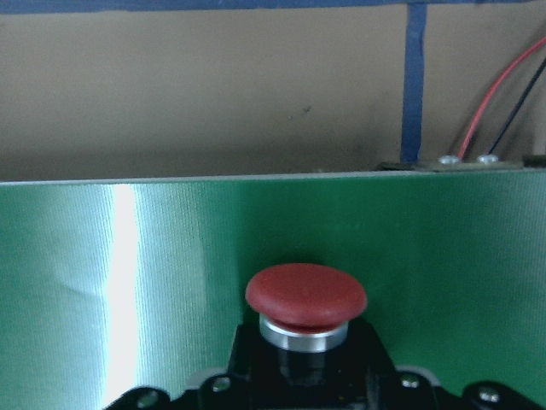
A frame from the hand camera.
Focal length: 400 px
Does pixel <204, 168> appear deeper in the image than pixel <441, 271>?
A. Yes
B. No
A
So how far away from us is the red button at <306, 295> in this picture?
A. 6.7 cm
B. 26.4 cm
C. 3.4 cm
D. 13.3 cm
D
In this picture, how far from the camera is pixel <189, 83>?
A. 42.5 cm
B. 21.2 cm
B
Give the depth of pixel <233, 185> relative to the camera.
A. 8.6 cm
B. 14.7 cm
C. 25.1 cm
D. 5.0 cm
B
Need the farther of pixel <422, 144> and pixel <283, 323> from the camera.
A. pixel <422, 144>
B. pixel <283, 323>
A
From where this photo was taken, how far away is pixel <392, 85>?
A. 32.4 cm
B. 13.4 cm
C. 20.9 cm
C
How far from the red button at <306, 295> is pixel <441, 271>?
A. 5.6 cm
B. 2.1 cm
C. 3.4 cm
A
I want to know how far pixel <422, 144> is from pixel <392, 85>.
A. 8.4 cm
B. 5.4 cm
C. 12.9 cm
D. 3.5 cm
D
